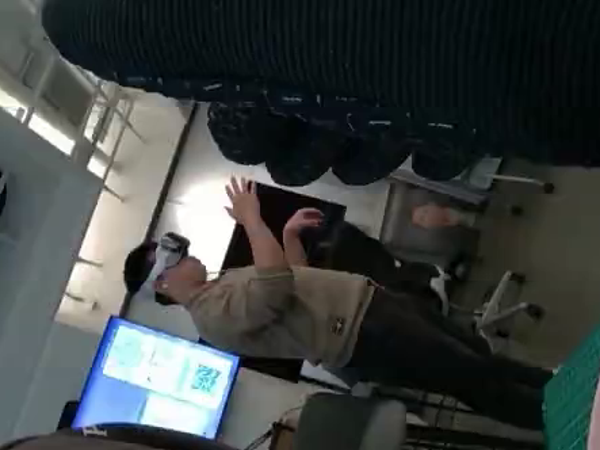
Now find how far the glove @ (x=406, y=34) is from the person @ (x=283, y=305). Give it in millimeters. 1383mm.
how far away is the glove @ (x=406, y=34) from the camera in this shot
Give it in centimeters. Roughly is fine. 7cm.
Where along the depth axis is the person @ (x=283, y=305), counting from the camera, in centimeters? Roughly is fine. 143cm.
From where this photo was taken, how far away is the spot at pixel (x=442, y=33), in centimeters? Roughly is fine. 6cm.
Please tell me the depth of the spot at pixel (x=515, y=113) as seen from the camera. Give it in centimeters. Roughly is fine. 6cm.
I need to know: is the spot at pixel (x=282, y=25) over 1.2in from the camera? Yep.
